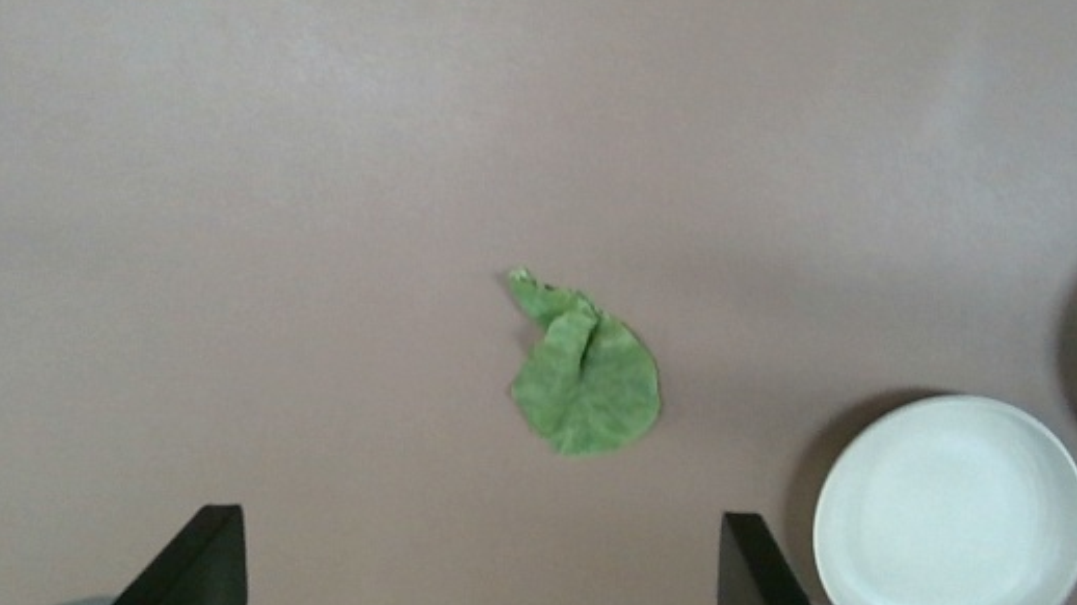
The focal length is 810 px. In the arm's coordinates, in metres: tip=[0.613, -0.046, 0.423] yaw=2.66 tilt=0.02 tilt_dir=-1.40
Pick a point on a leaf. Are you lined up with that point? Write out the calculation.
Leaf: at (585, 385)
Going straight down, the gripper lands at: (528, 292)
Error right in the picture ≈ 0.040 m
Error up in the picture ≈ -0.070 m
Picture right, in the arm's axes = (cos(yaw), sin(yaw)) = (cos(2.66), sin(2.66)) = (-0.886, 0.463)
Picture up, in the arm's axes = (-sin(yaw), cos(yaw)) = (-0.463, -0.886)
Move = error right × picture right + error up × picture up = 0.040 × (-0.886, 0.463) + (-0.070) × (-0.463, -0.886) = (-0.003, 0.081) m
New position = tip + move = (0.613, -0.046) + (-0.003, 0.081) = (0.610, 0.035) m
Distance to move = √((-0.003)² + 0.081²) = 0.081 m
Lined up (within 0.02 m)? 0.081 ≥ 0.02, so no
